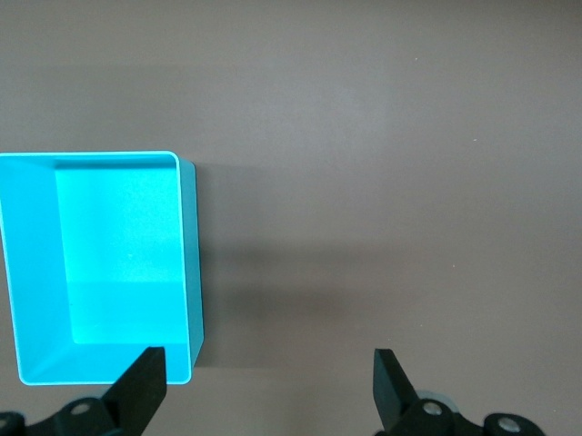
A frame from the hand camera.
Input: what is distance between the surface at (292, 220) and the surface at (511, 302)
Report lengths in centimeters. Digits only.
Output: 36.8
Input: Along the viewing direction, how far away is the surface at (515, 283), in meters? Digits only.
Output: 0.544
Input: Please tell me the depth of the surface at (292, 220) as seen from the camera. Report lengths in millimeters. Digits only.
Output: 526
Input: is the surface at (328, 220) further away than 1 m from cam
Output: No.
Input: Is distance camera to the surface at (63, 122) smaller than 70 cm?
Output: Yes.
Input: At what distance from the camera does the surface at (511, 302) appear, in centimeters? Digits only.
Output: 54.8
